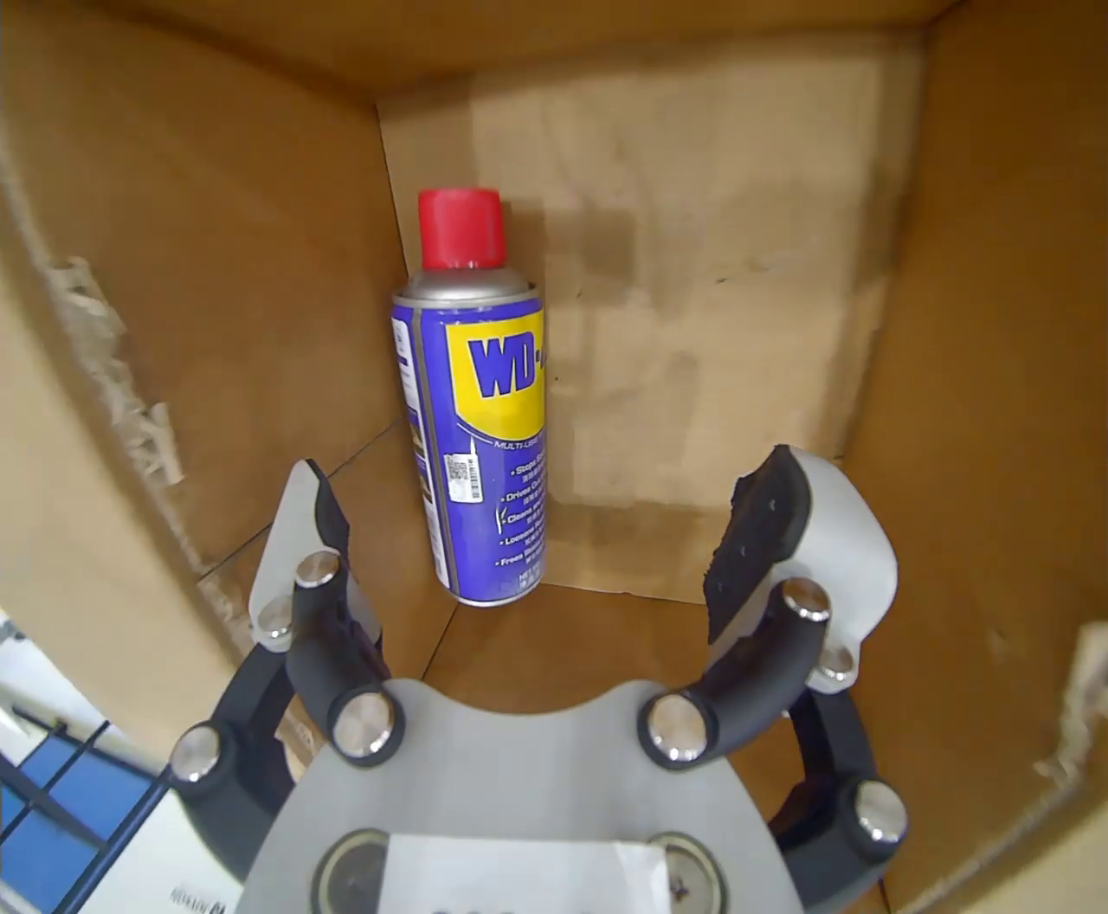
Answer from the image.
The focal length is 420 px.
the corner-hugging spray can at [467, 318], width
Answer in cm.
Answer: 5.9 cm
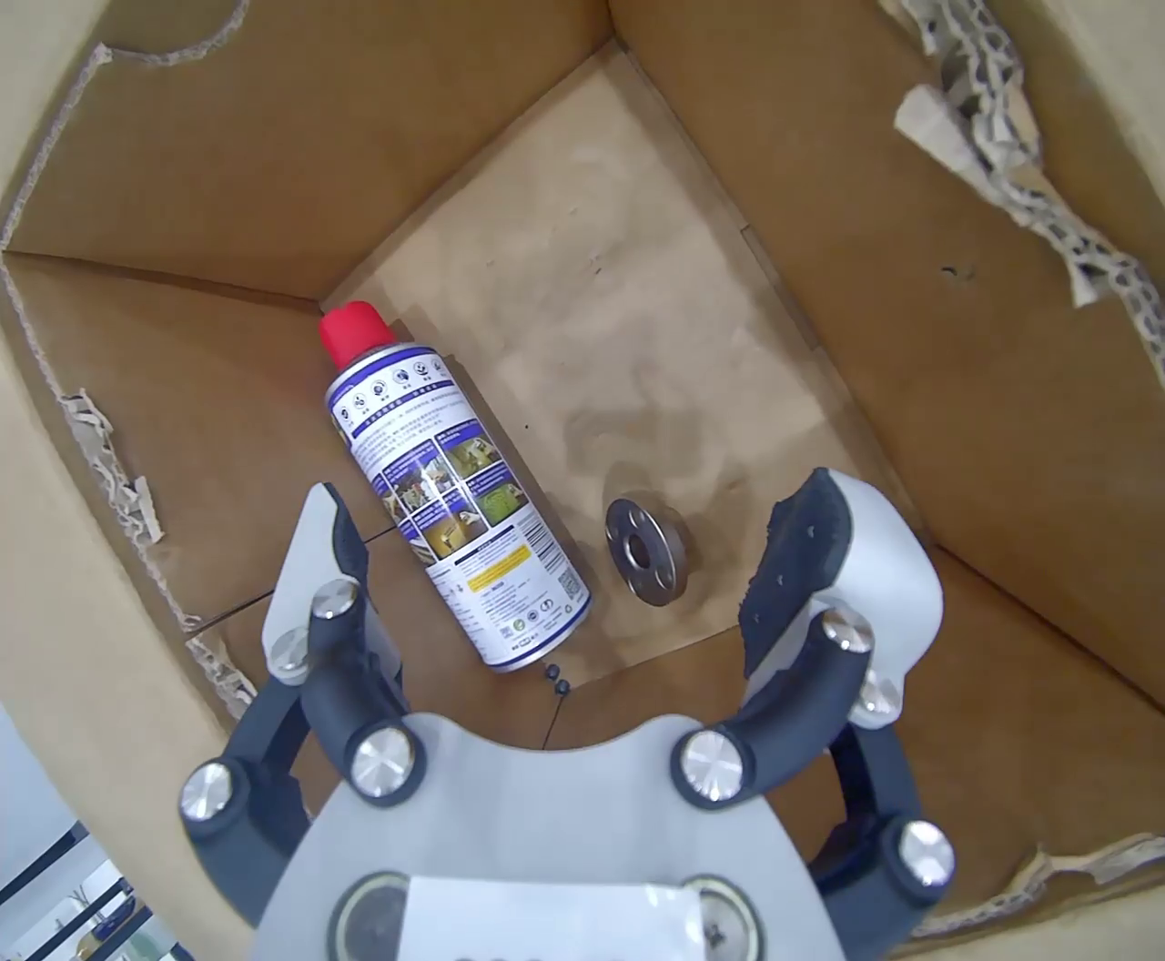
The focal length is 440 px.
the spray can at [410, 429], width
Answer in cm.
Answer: 5.9 cm
